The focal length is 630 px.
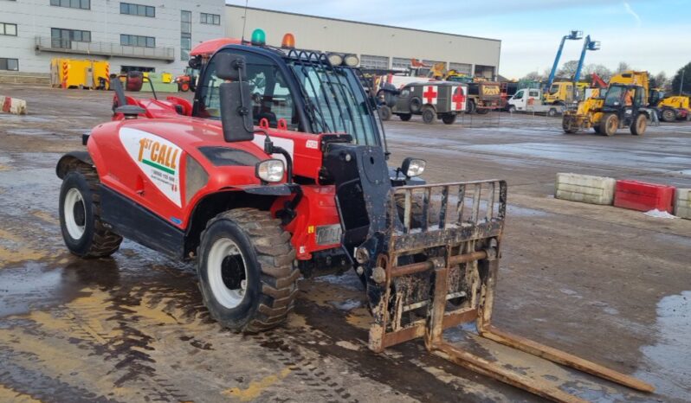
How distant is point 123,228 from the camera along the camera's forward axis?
5617 mm

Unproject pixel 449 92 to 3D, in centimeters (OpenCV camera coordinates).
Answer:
(564, -587, 3381)

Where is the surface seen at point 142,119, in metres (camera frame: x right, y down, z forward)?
(-1.93, -0.78, 5.95)

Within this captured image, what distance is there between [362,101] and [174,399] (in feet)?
10.1

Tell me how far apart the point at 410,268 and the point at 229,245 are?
1.38m

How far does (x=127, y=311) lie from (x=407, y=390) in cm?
237

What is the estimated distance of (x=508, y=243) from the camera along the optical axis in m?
8.03

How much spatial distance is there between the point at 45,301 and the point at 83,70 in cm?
4981

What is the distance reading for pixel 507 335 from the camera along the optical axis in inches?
182

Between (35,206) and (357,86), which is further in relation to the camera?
(35,206)

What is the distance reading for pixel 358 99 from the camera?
18.3ft

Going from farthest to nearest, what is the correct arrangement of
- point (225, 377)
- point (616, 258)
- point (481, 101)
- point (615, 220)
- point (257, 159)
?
point (481, 101)
point (615, 220)
point (616, 258)
point (257, 159)
point (225, 377)

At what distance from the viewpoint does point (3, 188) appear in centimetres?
972

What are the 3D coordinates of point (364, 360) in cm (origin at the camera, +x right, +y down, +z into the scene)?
(13, 108, 423)

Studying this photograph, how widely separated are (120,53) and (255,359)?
2619 inches

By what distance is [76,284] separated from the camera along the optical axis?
5539mm

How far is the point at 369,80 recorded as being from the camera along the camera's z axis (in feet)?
19.6

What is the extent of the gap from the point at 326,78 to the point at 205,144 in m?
1.23

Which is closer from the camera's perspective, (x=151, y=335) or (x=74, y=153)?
(x=151, y=335)

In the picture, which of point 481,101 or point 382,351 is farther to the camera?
point 481,101

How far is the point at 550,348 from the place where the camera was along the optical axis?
14.5 feet

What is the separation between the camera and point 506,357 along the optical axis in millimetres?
4422

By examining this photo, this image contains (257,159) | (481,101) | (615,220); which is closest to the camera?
(257,159)
